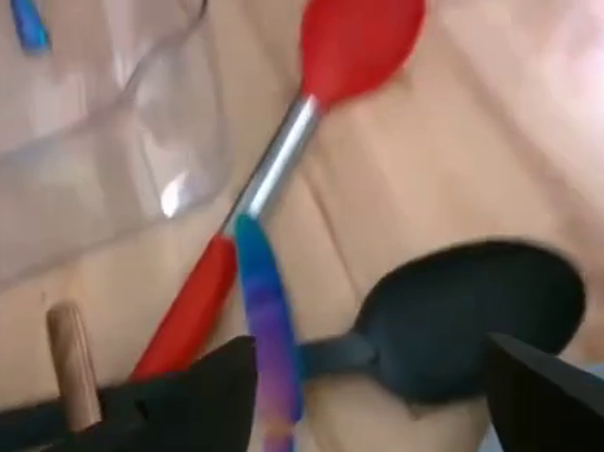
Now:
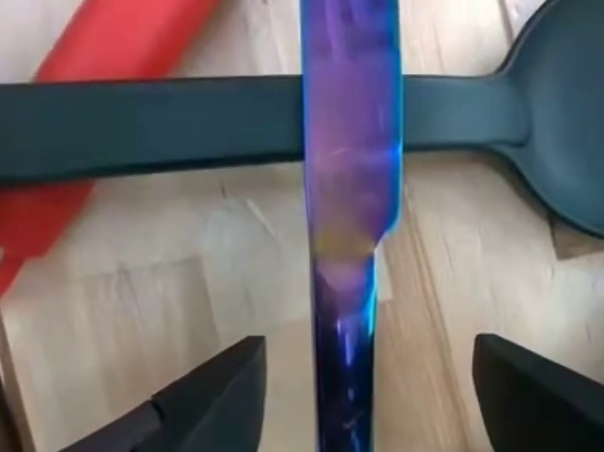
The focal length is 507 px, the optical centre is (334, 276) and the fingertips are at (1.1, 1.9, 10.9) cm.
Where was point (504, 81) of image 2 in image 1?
[357, 332]
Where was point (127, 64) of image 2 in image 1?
[178, 349]
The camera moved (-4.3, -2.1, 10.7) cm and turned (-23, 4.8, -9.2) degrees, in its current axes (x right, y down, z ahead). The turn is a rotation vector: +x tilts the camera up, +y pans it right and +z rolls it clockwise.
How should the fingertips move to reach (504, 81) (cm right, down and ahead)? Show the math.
Same point in image 1: (357, 332)
Lens distortion: small
Corrected for the turn = (357, 332) rotated by (23, -4.8, 9.2) degrees = (322, 124)
Parallax in x = 322 - 504 = -182 px
Pixels from centre = 322 - 334 = -12 px
Depth = (focal length * move right - pixels from centre * move ahead) / parallax = (507 * (-4.3) - (-12) * 10.7) / (-182) = (-2180.1 - (-128.4)) / (-182) = -2051.7 / (-182) = 11.3 cm
Right of the camera = (x - centre x) * depth / focal length = (504 - 334) * 11.3 / 507 = 3.8 cm
Down from the camera = (y - centre y) * depth / focal length = (81 - 276) * 11.3 / 507 = -4.3 cm
From the fingertips = (right, down, depth) - fingertips = (3.8, -4.3, 11.3) - (1.1, 1.9, 10.9) = (2.7, -6.2, 0.4) cm
If I closed now, would that point be between the fingertips? no
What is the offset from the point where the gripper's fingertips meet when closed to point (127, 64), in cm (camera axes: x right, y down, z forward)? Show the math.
Same point in image 1: (178, 349)
Lens distortion: too large to triangulate
Depth ~ 10.3 cm
Right of the camera = (x - centre x) * depth / focal length = (127 - 334) * 10.3 / 507 = -4.2 cm
Down from the camera = (y - centre y) * depth / focal length = (64 - 276) * 10.3 / 507 = -4.3 cm
From the fingertips = (right, down, depth) - fingertips = (-4.2, -4.3, 10.3) - (1.1, 1.9, 10.9) = (-5.3, -6.2, -0.6) cm
If I closed now, would that point be between the fingertips? no
